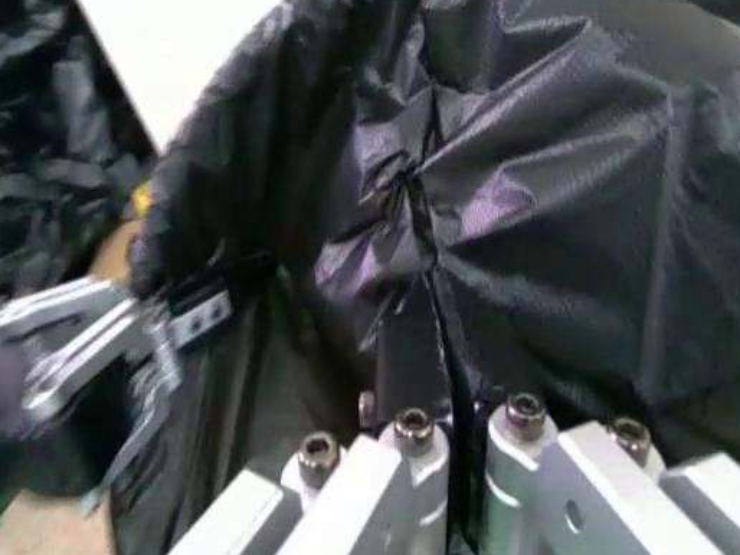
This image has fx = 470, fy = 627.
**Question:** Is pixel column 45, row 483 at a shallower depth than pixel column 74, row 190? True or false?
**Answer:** True

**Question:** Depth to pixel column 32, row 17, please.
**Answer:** Approximately 866 mm.

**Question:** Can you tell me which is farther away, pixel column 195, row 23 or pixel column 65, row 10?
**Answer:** Pixel column 65, row 10 lies farther out.

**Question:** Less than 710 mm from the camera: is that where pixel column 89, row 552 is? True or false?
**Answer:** True

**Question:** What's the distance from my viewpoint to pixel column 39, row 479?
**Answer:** 165 mm or so.

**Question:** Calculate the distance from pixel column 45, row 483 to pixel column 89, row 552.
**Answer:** My estimate is 497 mm.

